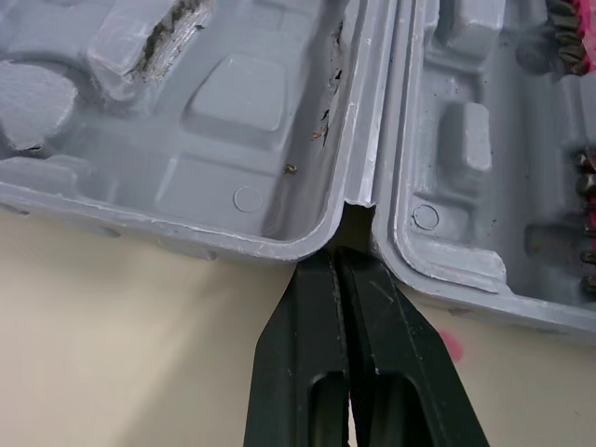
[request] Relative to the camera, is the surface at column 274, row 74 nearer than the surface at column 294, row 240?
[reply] Nope.
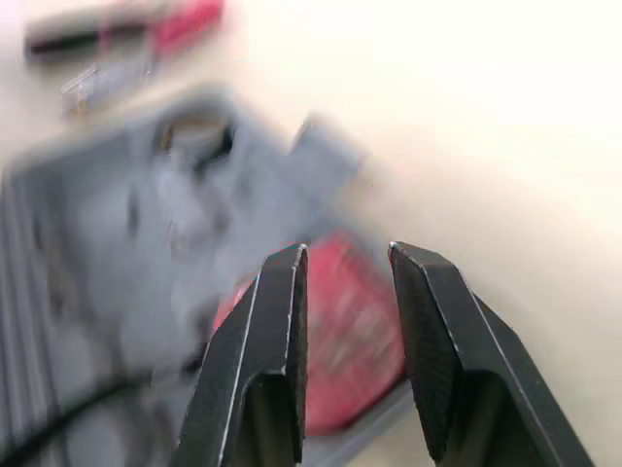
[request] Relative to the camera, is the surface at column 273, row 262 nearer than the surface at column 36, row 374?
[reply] Yep.
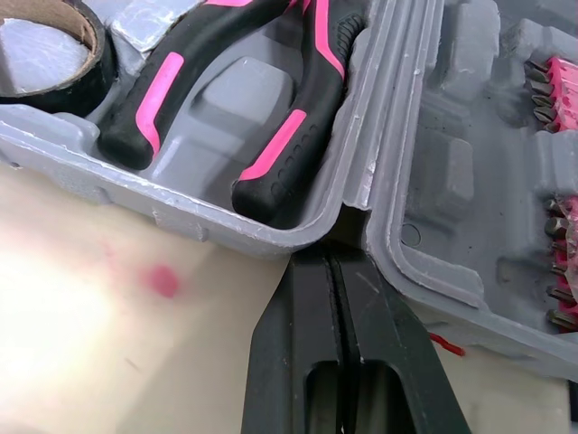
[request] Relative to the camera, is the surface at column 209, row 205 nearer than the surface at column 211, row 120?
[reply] Yep.
